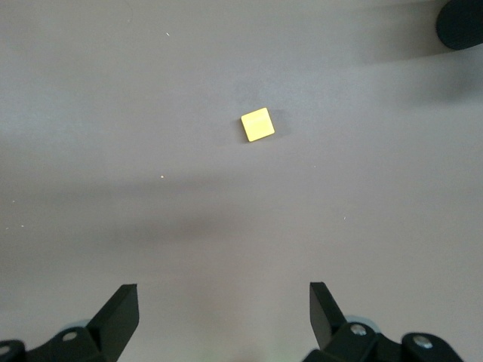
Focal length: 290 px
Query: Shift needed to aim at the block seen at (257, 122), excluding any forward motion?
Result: Right: 41 mm, then up: 125 mm
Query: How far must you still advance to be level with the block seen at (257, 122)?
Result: 392 mm
